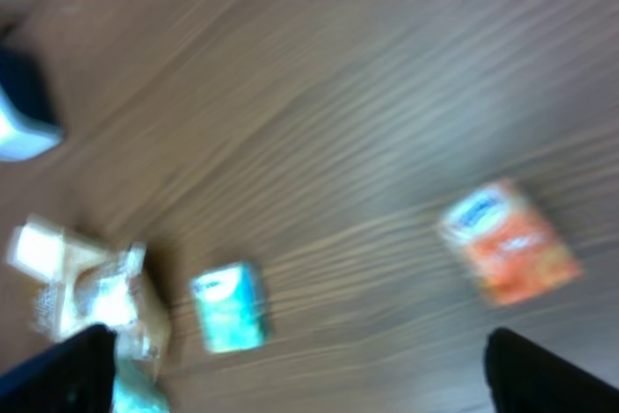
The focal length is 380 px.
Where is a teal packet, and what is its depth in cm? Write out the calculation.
Position in the image: (224, 289)
Edges: (219, 268), (240, 349)
Apparent size = √((240 - 219)² + (349 - 268)²) = 84 px
Actual size ≈ 7.6 cm
Distance = focal length · actual size / apparent size = 380 · 7.6 / 84 = 34.4 cm
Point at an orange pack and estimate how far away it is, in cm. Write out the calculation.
Position in the image: (507, 241)
Edges: (470, 195), (543, 293)
Apparent size = √((543 - 470)² + (293 - 195)²) = 122 px
Actual size ≈ 7.6 cm
Distance = focal length · actual size / apparent size = 380 · 7.6 / 122 = 23.7 cm
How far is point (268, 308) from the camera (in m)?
0.354
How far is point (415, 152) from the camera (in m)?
0.282
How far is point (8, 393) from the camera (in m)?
0.063
